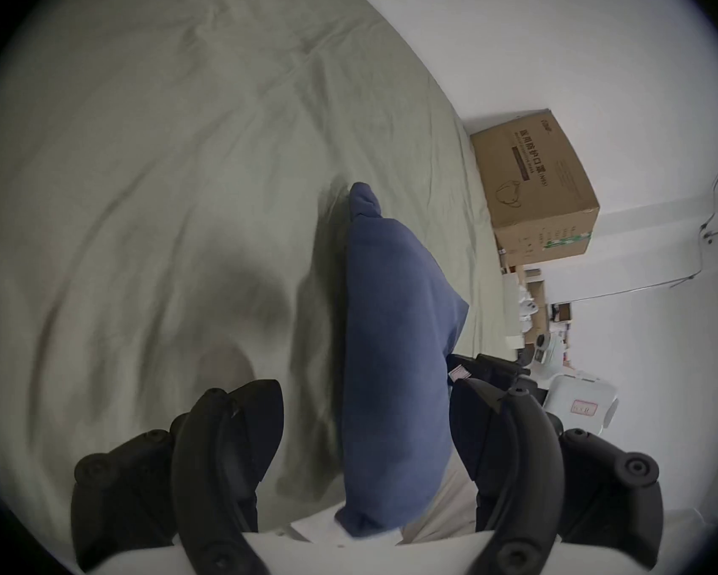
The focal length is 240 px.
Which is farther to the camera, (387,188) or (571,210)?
(571,210)

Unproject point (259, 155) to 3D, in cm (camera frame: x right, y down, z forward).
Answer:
(-6.5, -8.4, 13.1)

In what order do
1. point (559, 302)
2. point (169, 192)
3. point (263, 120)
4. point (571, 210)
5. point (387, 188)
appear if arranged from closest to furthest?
point (169, 192) < point (263, 120) < point (387, 188) < point (571, 210) < point (559, 302)

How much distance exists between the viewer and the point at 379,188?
0.231 metres

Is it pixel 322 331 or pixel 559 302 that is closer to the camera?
pixel 322 331

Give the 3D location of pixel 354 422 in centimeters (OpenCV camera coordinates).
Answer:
(-0.3, 8.7, 14.0)

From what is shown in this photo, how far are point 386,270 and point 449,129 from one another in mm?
698

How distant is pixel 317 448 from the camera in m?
0.140

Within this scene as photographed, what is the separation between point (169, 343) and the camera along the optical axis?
86mm

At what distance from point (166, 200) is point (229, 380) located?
0.096 metres

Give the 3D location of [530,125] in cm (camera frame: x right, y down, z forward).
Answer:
(84.1, -79.4, 80.4)

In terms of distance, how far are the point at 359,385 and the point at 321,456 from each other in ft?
0.204

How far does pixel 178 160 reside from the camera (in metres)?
0.092

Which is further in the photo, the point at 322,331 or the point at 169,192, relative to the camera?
the point at 322,331

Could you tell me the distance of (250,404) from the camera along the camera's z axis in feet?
0.247

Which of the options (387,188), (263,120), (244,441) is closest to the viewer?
(244,441)

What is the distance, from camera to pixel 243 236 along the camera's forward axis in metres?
0.122

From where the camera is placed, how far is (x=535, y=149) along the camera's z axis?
784mm

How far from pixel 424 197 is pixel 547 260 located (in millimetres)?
1235

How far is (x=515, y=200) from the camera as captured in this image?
836mm

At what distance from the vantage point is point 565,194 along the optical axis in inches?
26.92

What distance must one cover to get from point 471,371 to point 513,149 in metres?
1.148

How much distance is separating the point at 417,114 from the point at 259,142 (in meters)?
0.399
